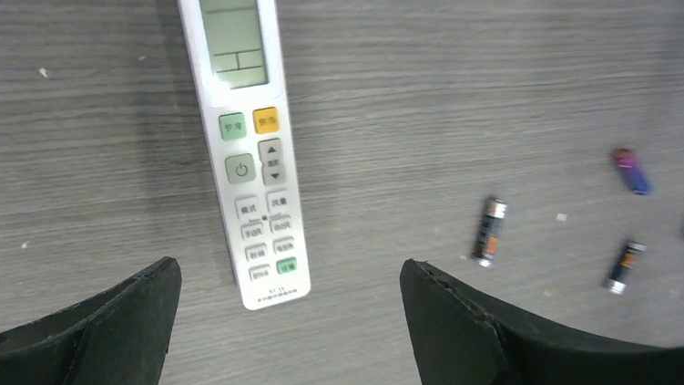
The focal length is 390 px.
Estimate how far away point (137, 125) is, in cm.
16.6
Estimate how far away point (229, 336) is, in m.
0.22
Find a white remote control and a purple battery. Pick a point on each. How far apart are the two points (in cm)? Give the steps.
White remote control: at (230, 26), depth ≈ 14.7 cm
Purple battery: at (624, 157), depth ≈ 25.9 cm
Offset across the image ≈ 24.3 cm
Depth offset = 25.9 − 14.7 = 11.2 cm
Total distance = √(offset across the image² + depth offset²) = √(24.3² + 11.2²) = 26.8 cm
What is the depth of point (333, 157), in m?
0.20
